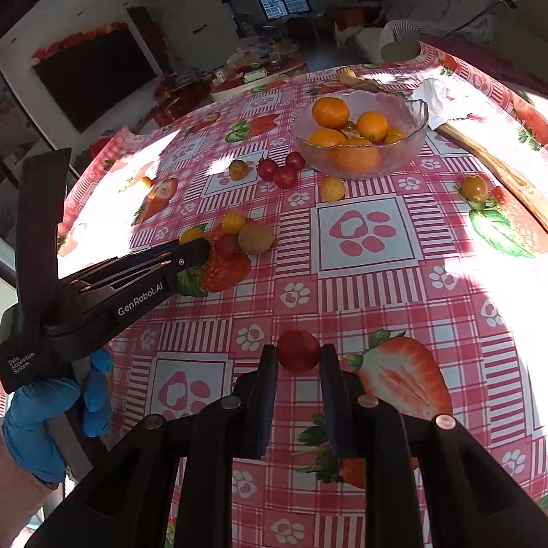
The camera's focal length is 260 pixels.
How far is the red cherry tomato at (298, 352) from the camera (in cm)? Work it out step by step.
True size: about 2.1 cm
Opposite edges: (298, 329), (298, 374)
Size in the image = 374 - 329 = 45 px
Depth = focal length * true size / size in the image = 260 * 2.1 / 45 = 12.1 cm
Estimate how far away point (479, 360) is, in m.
0.12
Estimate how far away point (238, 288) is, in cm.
18.6
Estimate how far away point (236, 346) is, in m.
0.16
